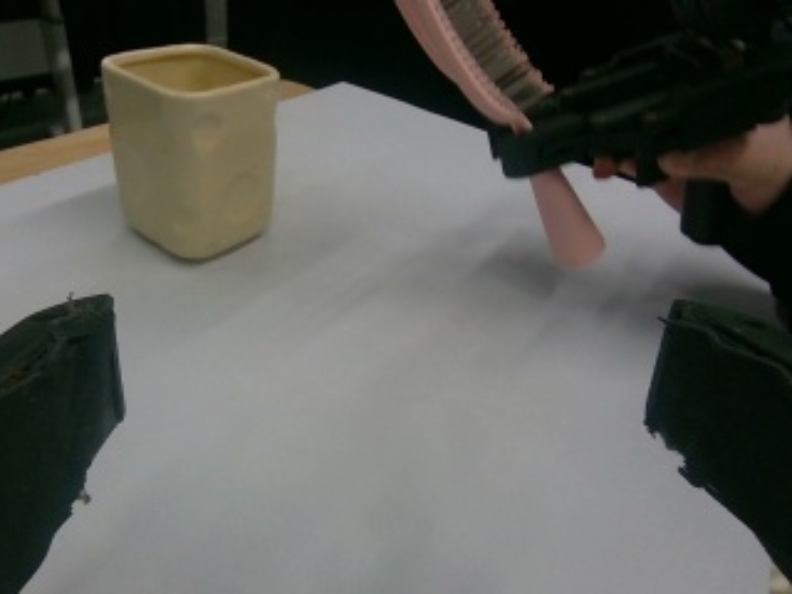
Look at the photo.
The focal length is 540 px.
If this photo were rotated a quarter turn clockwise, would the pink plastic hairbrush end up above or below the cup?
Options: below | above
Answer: below
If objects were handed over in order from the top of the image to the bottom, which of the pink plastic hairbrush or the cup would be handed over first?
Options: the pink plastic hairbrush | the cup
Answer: the pink plastic hairbrush
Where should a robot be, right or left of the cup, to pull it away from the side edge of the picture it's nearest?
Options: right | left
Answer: right
